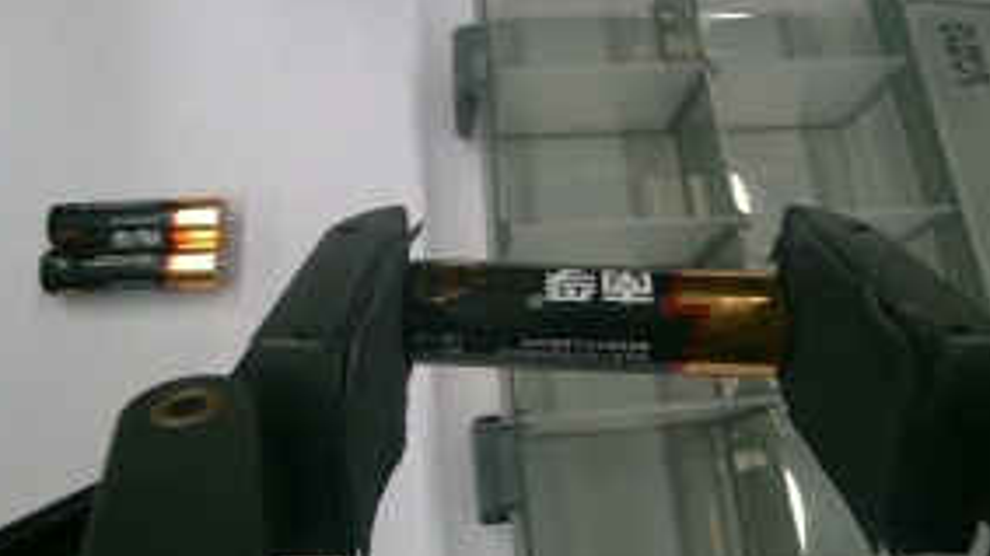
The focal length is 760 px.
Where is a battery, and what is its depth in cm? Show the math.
Location: (582, 316)
Endpoints: (592, 369), (594, 271)
Apparent span = sqrt((594 - 592)**2 + (369 - 271)**2) = 98 px
Physical span ~ 1.1 cm
Distance = focal length * physical span / apparent span = 760 * 1.1 / 98 = 8.5 cm
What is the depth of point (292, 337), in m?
0.07
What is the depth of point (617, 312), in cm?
8.3
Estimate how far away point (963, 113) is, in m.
0.27
